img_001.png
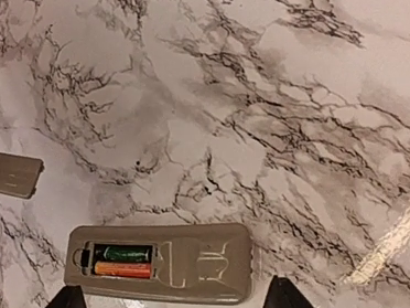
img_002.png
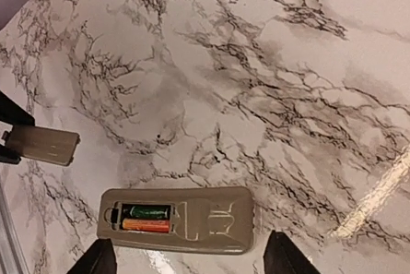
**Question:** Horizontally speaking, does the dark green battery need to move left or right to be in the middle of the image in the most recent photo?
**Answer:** right

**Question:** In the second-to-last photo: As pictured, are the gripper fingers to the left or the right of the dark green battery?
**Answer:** right

